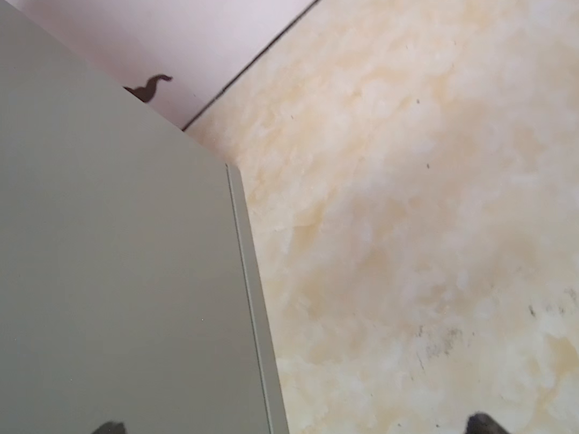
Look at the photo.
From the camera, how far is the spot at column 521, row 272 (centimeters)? Around 22.5 cm.
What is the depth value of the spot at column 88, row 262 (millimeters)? Around 212 mm.
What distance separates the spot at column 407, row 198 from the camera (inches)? Around 11.5 in.
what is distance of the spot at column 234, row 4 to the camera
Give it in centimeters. Around 49.8 cm.
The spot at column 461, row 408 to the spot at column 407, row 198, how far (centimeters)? Around 14.5 cm.
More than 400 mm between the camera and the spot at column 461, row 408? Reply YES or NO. NO.
